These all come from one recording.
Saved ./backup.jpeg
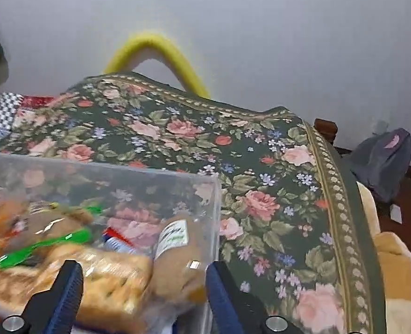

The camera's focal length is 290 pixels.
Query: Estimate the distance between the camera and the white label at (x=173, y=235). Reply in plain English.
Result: 0.196 m.
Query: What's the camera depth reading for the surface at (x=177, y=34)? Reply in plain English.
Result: Estimated at 1.244 m.
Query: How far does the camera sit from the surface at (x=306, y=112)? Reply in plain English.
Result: Depth: 1.421 m.
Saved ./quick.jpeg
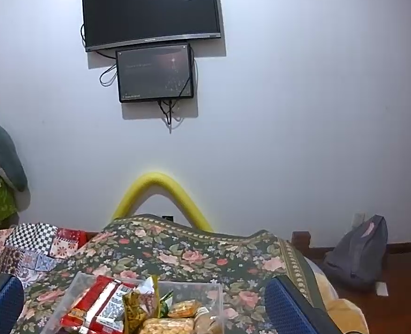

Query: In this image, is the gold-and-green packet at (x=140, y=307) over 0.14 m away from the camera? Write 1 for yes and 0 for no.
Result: 1
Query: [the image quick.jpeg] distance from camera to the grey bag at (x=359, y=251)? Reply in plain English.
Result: I'd say 1.317 m.
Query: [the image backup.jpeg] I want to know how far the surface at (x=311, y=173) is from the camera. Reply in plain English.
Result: Estimated at 0.429 m.
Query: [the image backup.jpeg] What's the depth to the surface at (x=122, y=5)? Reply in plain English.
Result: I'd say 1.161 m.
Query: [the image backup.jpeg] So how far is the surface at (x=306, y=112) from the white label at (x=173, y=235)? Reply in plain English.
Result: Approximately 1.384 m.
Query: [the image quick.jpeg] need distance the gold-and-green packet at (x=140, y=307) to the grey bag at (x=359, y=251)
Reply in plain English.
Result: About 1.346 m.
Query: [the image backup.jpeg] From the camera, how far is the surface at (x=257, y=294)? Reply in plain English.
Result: I'd say 0.251 m.
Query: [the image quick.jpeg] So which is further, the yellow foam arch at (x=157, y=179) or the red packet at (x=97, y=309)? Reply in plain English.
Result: The yellow foam arch is more distant.
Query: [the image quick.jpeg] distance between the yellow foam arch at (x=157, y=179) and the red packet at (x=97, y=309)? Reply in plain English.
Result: It comes to 1.261 m.
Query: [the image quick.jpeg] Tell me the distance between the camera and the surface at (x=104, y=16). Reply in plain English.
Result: Maybe 1.335 m.
